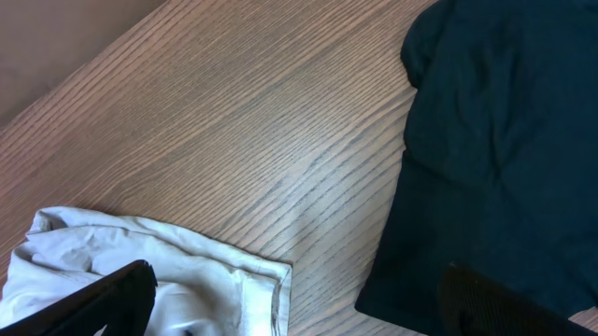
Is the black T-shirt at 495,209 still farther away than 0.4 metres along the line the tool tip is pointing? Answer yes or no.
No.
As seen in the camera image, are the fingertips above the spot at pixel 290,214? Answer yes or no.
No.
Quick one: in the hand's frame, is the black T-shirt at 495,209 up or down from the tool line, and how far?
0.070 metres down.
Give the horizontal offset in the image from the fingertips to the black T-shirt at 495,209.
0.171 metres right.
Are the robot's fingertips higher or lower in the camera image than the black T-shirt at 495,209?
Lower.
